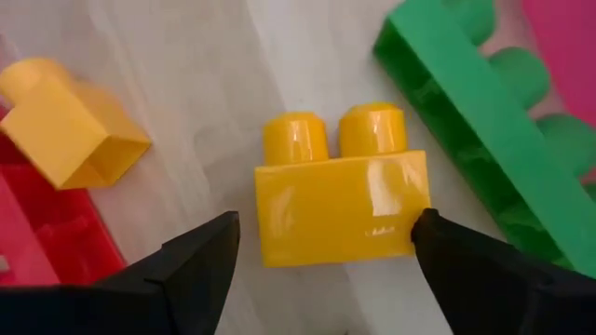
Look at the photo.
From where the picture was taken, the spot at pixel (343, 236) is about 10.3 centimetres away.
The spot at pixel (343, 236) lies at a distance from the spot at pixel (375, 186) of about 2.0 centimetres.
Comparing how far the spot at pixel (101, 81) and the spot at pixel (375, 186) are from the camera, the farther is the spot at pixel (101, 81).
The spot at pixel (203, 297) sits 7.6 centimetres from the camera.
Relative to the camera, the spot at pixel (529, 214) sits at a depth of 9.9 centimetres.
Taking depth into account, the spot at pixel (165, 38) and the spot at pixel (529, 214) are 15.3 centimetres apart.
